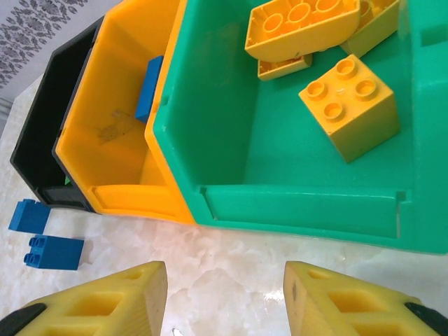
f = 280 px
Question: Would an arrow drawn from the gripper pointing toward the blue brick at (31, 213) aim to the left or right?
1. left
2. right
Answer: 1

Question: If the blue brick at (31, 213) switched sides relative to the gripper, would it end up on the camera's left?
1. yes
2. no
Answer: 2

